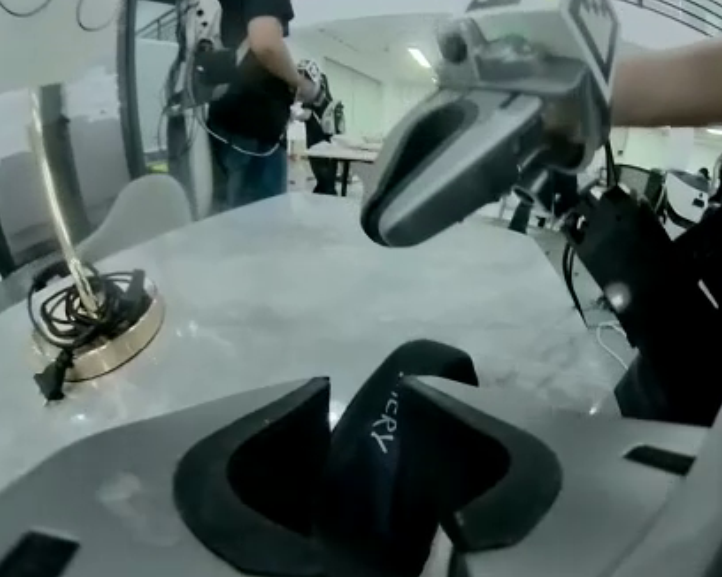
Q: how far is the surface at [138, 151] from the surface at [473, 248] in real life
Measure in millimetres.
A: about 3275 mm
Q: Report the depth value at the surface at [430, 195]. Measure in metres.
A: about 0.111 m
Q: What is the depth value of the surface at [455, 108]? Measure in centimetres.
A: about 12.5 cm
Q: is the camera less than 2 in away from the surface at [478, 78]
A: nope
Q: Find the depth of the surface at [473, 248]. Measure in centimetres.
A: about 43.7 cm
